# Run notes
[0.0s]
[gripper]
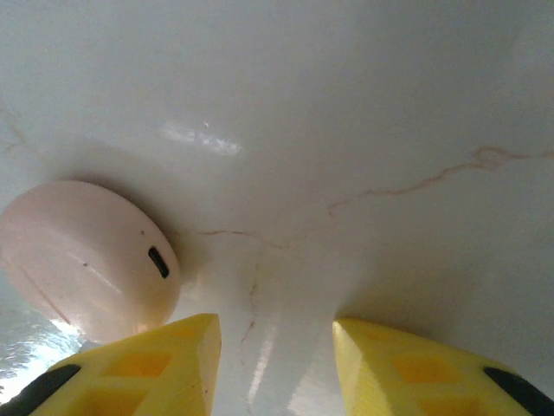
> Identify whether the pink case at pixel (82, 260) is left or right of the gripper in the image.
Left
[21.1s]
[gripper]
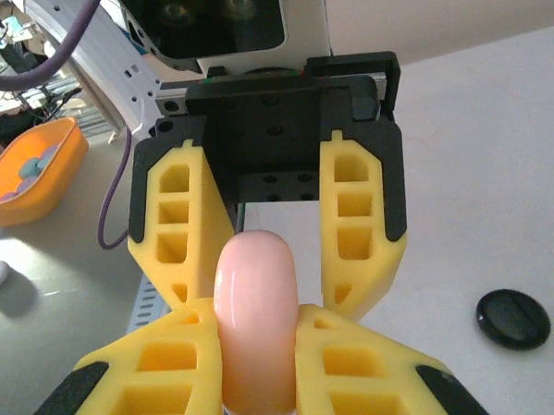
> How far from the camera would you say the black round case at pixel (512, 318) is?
286 millimeters
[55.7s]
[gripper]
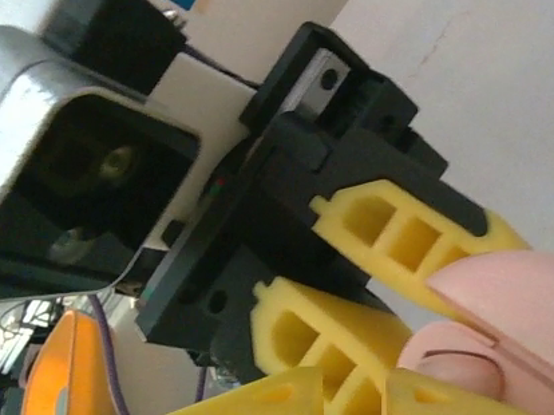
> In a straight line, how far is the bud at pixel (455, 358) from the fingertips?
21 millimeters
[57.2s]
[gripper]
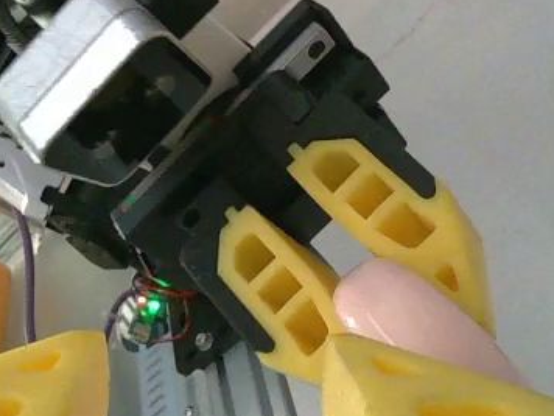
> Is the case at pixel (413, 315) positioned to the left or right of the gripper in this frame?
Right
